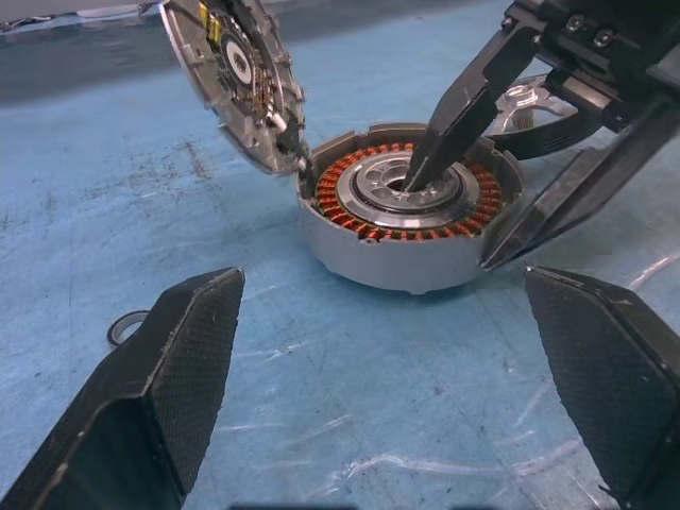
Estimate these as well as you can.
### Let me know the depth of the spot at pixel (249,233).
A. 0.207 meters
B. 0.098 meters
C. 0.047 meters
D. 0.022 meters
A

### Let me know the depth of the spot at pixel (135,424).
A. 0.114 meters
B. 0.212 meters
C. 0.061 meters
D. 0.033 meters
C

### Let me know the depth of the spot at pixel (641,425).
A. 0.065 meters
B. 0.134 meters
A

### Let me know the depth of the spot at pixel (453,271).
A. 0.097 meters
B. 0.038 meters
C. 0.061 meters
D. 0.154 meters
D

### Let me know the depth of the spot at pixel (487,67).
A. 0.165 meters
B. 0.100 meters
A

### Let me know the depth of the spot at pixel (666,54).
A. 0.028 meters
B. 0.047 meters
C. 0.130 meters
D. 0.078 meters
C

